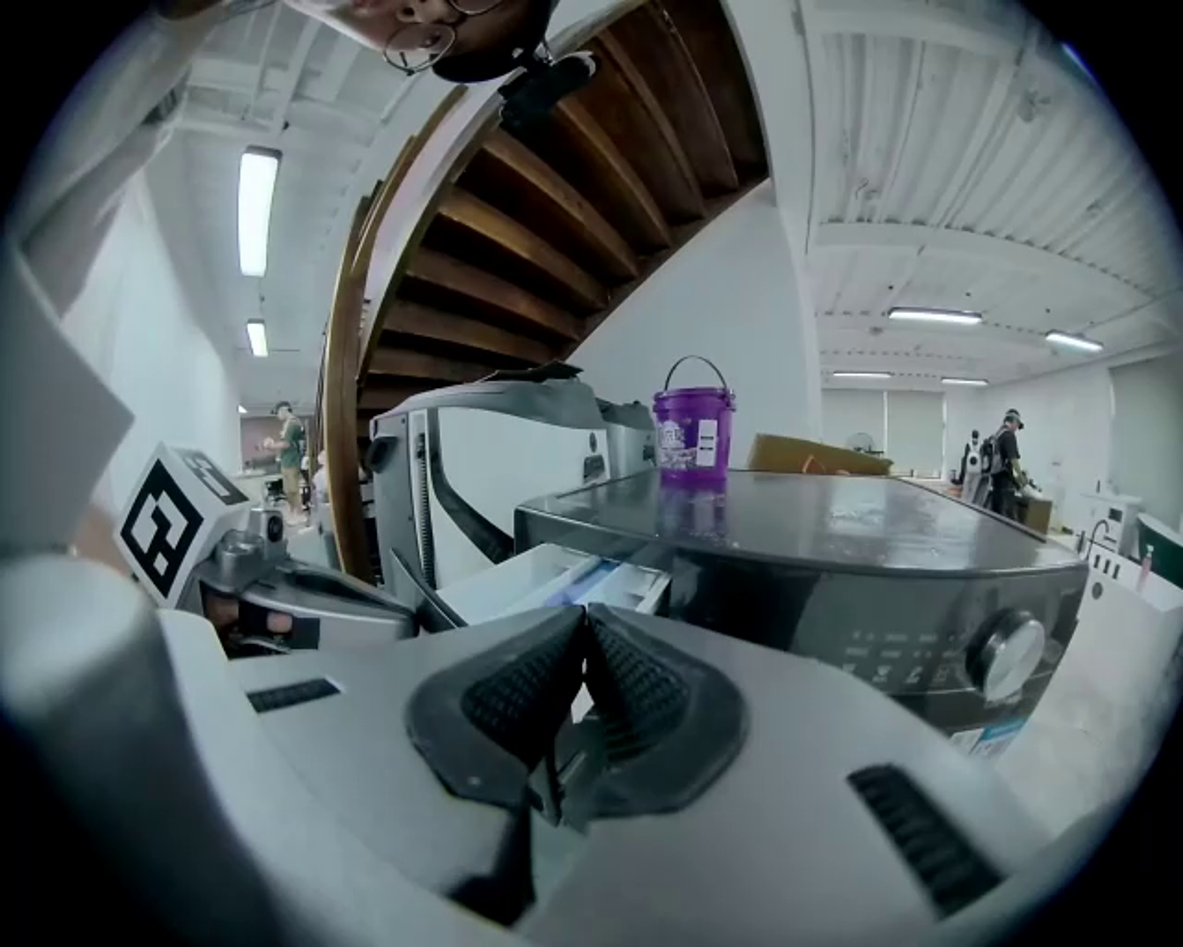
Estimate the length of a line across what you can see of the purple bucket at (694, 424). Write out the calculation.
Actual span ≈ 14.1 cm
Edges: (657, 419), (731, 419)
Apparent span = 731 - 657 = 74 px
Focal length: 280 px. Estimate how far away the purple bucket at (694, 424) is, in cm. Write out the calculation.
Distance = focal length · actual span / apparent span = 280 · 14.1 / 74 = 53.4 cm
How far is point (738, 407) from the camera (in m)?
1.43
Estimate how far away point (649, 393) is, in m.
1.65
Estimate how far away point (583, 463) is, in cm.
67.7
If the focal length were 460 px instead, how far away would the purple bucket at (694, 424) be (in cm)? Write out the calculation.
Distance = focal length · actual span / apparent span = 460 · 14.1 / 74 = 87.6 cm
